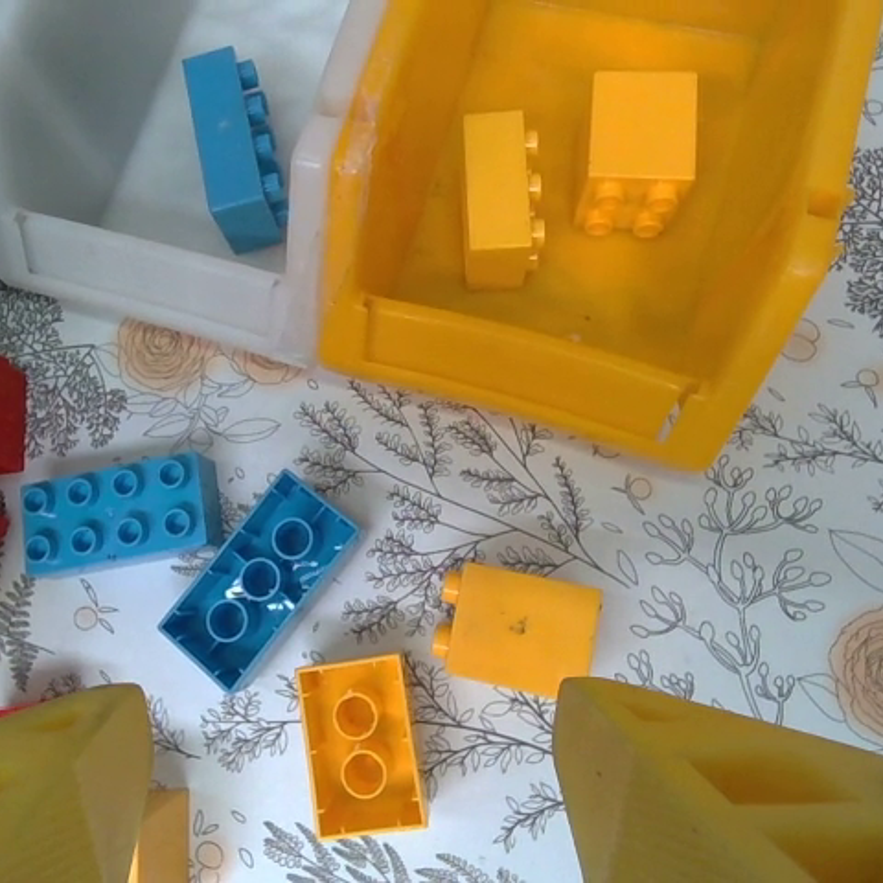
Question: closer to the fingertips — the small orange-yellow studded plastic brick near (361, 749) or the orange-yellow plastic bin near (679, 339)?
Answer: small orange-yellow studded plastic brick

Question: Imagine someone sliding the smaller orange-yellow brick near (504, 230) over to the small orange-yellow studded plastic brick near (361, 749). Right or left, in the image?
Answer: left

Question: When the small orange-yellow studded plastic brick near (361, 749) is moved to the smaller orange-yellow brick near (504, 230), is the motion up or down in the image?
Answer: up

